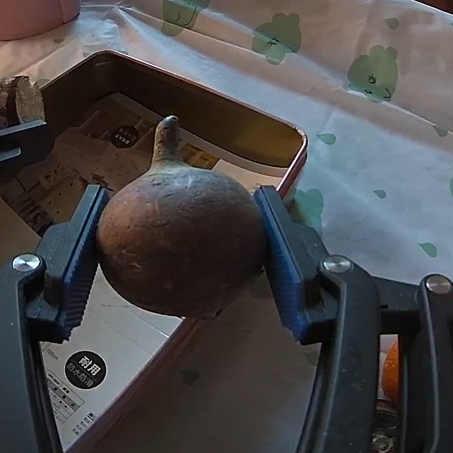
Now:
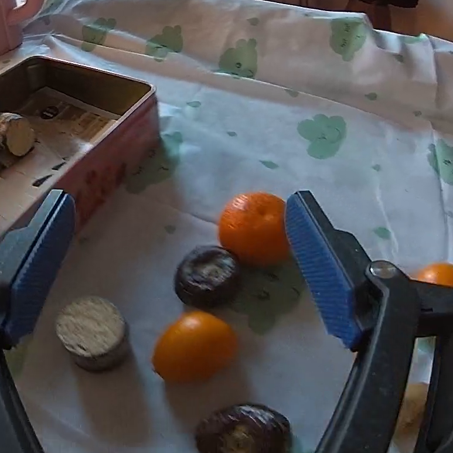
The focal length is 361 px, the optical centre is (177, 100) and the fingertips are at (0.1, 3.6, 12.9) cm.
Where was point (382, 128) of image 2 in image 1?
out of view
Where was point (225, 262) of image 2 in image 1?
[394, 428]
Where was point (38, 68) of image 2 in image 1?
[108, 67]
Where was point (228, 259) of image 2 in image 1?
[400, 422]
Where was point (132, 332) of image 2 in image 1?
out of view
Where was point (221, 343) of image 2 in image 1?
out of view
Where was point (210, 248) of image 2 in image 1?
[380, 406]
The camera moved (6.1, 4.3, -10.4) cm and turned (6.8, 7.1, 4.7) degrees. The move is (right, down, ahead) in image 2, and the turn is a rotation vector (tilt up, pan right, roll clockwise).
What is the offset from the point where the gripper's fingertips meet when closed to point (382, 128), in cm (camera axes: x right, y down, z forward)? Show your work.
In image 1: out of view, so can't triangulate
Estimated depth ≈ 30.0 cm
Right of the camera ≈ 19.3 cm
Down from the camera ≈ 2.6 cm
From the fingertips = (right, down, depth) - fingertips = (19.3, 2.6, 30.0) - (0.1, 3.6, 12.9) = (19.2, -1.0, 17.1) cm
Would the fingertips close on that exact spot? no
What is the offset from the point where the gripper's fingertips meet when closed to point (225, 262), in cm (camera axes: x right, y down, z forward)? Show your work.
In image 1: (394, 428)
Lens distortion: too large to triangulate
Estimated depth ≈ 17.4 cm
Right of the camera ≈ 2.5 cm
Down from the camera ≈ 8.4 cm
From the fingertips = (right, down, depth) - fingertips = (2.5, 8.4, 17.4) - (0.1, 3.6, 12.9) = (2.4, 4.8, 4.5) cm
Would the fingertips close on that exact spot? no
